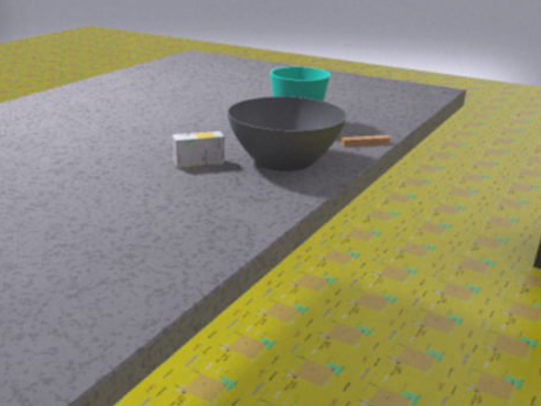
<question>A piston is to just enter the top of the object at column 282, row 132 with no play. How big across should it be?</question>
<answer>approximately 5.5 inches</answer>
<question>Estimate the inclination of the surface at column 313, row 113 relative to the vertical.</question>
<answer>approximately 22°</answer>
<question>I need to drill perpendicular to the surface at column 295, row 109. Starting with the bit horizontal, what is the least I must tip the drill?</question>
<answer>approximately 21°</answer>
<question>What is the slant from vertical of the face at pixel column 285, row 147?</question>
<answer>approximately 26°</answer>
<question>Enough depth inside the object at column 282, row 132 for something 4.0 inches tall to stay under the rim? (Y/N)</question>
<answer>N</answer>
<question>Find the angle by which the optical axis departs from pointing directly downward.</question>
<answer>approximately 66°</answer>
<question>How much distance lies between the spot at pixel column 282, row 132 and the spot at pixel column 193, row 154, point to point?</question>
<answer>approximately 4.7 inches</answer>
